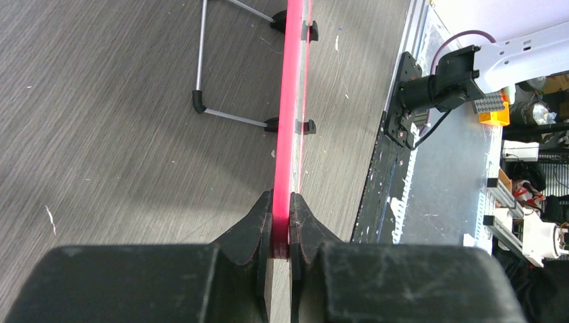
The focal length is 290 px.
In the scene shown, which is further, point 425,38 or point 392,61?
point 425,38

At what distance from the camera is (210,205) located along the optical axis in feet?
1.088

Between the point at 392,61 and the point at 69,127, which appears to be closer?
the point at 69,127

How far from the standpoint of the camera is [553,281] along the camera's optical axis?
0.982 m

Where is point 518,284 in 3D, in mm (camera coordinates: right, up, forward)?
(840, -441, 1031)

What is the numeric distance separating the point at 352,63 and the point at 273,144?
228mm

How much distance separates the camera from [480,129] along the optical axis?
83.2 centimetres

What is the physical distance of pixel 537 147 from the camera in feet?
9.802

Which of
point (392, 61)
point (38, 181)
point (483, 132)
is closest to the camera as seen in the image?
point (38, 181)

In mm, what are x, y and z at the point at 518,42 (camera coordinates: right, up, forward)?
(340, 172, 419)

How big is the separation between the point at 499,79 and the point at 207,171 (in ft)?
1.461

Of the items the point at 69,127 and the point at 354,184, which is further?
the point at 354,184

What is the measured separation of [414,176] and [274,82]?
374 millimetres

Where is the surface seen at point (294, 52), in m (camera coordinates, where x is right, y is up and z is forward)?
(0.004, 0.043, 0.116)

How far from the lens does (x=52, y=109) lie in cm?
25.1

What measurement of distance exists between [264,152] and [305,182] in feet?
0.262

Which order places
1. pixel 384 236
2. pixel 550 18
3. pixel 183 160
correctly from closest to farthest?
pixel 183 160, pixel 384 236, pixel 550 18

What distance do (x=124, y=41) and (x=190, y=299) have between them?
32.6cm

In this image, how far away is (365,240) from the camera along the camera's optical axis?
492mm

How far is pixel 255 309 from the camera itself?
6.3cm

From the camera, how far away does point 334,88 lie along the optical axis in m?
0.471

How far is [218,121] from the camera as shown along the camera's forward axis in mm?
344

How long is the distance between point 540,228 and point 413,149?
70.7cm
